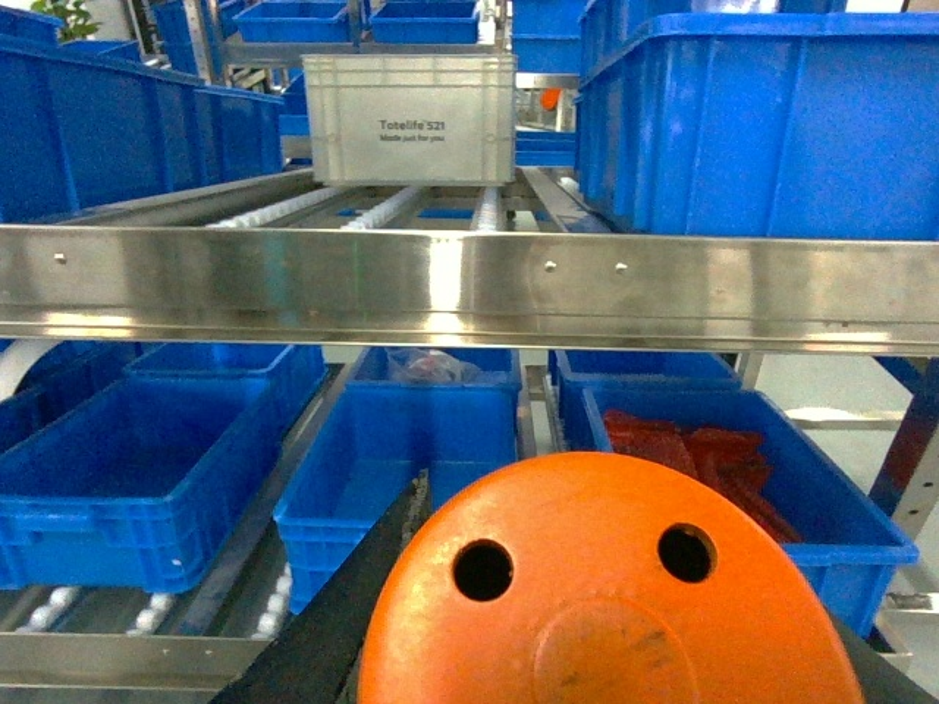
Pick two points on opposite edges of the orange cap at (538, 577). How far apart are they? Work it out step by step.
Real span ~ 5.0 cm
Endpoints: (388, 577), (804, 577)
Span in the image = 804 - 388 = 416 px
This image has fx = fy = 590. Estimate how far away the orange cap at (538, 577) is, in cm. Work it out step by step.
Distance from the camera = focal length * real span / span in the image = 590 * 5.0 / 416 = 7.1 cm
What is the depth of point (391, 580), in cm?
7.3
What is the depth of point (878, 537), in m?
0.786
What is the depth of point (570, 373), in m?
1.176
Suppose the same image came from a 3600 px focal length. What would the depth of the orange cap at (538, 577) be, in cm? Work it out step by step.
Distance from the camera = focal length * real span / span in the image = 3600 * 5.0 / 416 = 43.3 cm
